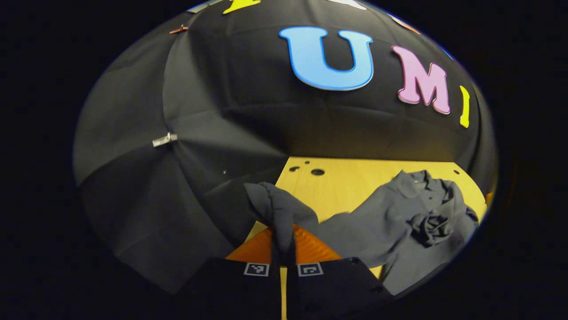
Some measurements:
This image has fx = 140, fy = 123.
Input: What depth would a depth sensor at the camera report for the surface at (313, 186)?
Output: The camera sees the surface at (313, 186) at a depth of 18.5 inches.
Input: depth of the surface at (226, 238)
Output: The depth of the surface at (226, 238) is 22.1 inches.
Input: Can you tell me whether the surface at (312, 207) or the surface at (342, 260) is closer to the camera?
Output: Measured from the camera, the closer of the surface at (312, 207) and the surface at (342, 260) is the surface at (342, 260).
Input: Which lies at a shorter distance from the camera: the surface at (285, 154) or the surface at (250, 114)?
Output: For the surface at (285, 154) versus the surface at (250, 114), closer to the camera is the surface at (250, 114).
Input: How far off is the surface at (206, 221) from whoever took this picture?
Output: By my estimate, the surface at (206, 221) is 19.8 inches from the camera.
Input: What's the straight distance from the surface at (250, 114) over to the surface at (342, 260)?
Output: The segment joining the surface at (250, 114) and the surface at (342, 260) has a length of 22.3 inches.
